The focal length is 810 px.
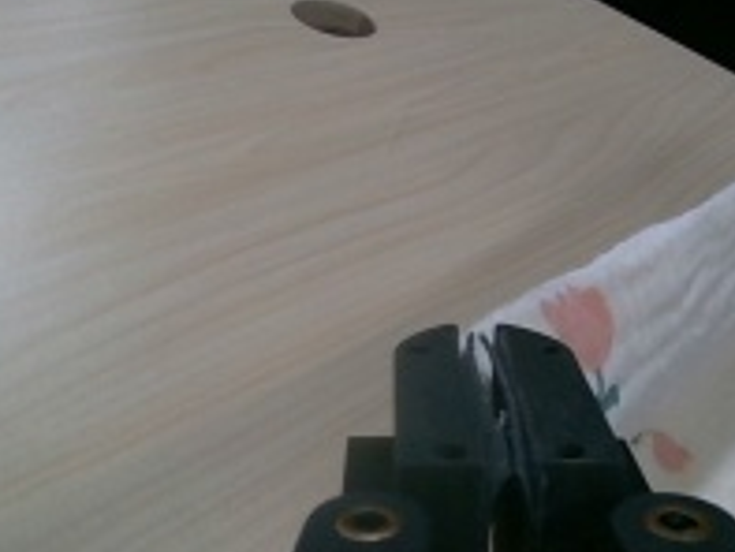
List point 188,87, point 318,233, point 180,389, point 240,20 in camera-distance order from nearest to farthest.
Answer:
point 180,389
point 318,233
point 188,87
point 240,20

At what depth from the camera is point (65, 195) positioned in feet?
0.960

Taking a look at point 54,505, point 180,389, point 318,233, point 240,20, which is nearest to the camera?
point 54,505

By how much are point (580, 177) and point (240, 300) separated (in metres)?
0.199

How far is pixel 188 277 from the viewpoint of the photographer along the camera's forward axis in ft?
0.897

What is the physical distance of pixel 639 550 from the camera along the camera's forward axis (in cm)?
6.3

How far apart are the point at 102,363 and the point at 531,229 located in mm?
190

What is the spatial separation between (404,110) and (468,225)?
0.094 metres

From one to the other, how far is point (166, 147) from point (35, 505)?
0.173 metres

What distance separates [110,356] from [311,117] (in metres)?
0.176

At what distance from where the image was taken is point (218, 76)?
388 mm

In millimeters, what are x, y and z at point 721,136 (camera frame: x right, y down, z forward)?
(210, -83, 478)

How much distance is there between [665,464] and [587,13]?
42.3 centimetres

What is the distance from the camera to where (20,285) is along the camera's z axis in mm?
253

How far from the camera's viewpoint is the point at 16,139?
313 mm

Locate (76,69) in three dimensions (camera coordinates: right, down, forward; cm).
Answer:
(-12.6, -8.9, 36.4)

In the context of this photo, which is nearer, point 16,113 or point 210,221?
point 210,221

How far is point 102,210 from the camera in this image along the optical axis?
291mm

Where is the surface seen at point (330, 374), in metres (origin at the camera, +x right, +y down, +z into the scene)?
(-0.012, 0.031, 0.253)

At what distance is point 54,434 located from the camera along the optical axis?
0.213 meters

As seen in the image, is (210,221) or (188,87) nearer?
(210,221)

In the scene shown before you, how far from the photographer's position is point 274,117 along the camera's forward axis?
0.369 m

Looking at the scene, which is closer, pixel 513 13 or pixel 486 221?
pixel 486 221
